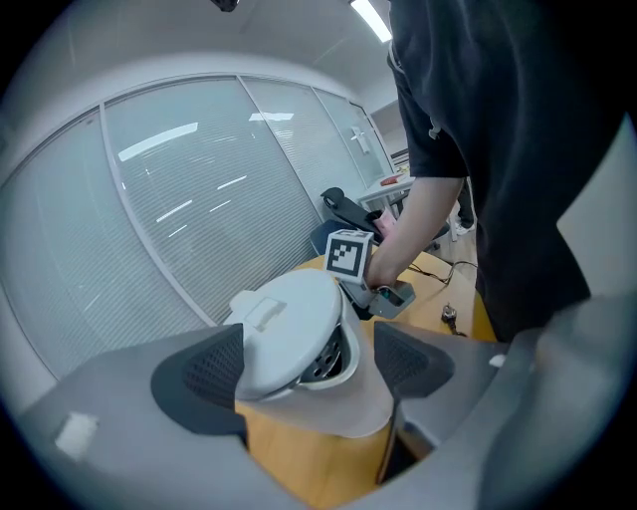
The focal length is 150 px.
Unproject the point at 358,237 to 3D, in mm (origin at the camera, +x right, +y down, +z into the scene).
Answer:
(61, -22, 218)

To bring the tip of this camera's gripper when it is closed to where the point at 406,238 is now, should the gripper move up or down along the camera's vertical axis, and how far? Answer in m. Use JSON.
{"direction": "up", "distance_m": 0.077}

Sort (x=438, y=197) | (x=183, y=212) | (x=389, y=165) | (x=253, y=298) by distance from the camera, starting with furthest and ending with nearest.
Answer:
(x=389, y=165) → (x=183, y=212) → (x=438, y=197) → (x=253, y=298)

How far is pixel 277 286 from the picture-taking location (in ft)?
0.534

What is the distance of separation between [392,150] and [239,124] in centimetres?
356.9

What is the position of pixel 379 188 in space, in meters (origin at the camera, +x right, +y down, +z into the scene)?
(0.774, -0.800, 1.717)

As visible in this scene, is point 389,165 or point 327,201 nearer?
point 327,201

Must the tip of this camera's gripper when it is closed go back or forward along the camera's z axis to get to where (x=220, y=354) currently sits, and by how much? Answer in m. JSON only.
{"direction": "back", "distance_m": 0.055}

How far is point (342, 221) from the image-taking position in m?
1.339

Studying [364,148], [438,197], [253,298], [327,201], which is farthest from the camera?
[364,148]

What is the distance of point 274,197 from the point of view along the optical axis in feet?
3.295

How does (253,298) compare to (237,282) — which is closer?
(253,298)

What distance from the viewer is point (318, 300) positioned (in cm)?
11.4

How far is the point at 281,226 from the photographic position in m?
1.030

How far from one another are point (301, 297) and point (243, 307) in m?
0.084

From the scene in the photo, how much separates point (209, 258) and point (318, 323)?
84.6cm

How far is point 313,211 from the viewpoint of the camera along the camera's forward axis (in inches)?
48.92

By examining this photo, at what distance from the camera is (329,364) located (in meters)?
0.086

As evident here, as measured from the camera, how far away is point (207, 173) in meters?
0.700

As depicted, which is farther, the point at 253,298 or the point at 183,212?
the point at 183,212

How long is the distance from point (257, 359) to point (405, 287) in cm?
23.9

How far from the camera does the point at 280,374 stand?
7.1 centimetres

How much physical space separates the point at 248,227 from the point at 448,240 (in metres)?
1.916

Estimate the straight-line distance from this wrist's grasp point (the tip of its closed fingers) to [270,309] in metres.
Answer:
0.055

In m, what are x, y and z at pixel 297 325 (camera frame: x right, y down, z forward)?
(-0.015, 0.052, 0.100)

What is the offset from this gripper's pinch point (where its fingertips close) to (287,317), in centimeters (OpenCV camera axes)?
(-3.2, -0.2, 0.2)

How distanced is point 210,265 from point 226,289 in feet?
0.522
